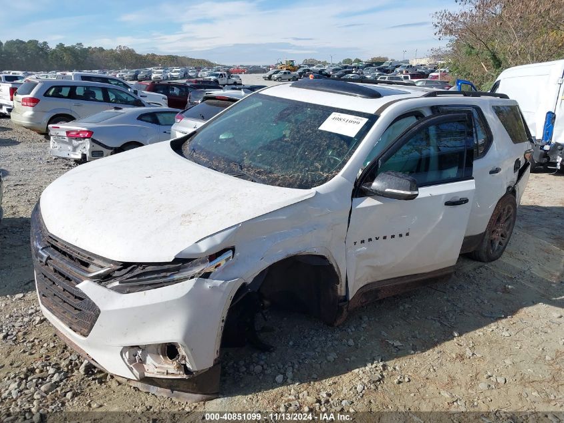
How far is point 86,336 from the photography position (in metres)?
2.52

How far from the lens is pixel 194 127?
7253 mm

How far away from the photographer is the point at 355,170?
3.15 metres

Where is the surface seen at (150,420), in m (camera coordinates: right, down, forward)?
(-0.72, 1.14, 2.56)

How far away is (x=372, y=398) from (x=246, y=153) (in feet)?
6.24

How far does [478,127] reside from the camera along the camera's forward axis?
434cm

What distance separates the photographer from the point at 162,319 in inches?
93.4

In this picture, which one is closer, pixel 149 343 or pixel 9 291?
pixel 149 343

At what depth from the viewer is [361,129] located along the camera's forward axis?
3.34 metres

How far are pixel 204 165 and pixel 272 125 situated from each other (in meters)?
0.65

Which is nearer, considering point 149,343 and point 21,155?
point 149,343

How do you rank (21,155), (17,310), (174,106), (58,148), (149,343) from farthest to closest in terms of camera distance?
1. (174,106)
2. (21,155)
3. (58,148)
4. (17,310)
5. (149,343)

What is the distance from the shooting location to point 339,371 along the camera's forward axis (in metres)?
3.11

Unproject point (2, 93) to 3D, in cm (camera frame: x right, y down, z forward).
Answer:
(-983, -416, 1646)

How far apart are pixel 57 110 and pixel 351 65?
6841 centimetres

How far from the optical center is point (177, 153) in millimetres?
3837

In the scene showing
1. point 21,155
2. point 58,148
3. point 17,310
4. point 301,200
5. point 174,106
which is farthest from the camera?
point 174,106

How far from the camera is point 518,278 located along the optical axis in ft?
15.7

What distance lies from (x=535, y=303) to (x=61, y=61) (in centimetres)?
8580

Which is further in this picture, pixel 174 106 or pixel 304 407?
pixel 174 106

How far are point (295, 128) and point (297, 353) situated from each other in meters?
1.65

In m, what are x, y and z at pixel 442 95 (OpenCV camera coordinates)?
(1.38, -0.99, 4.01)

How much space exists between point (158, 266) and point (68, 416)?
1008 mm
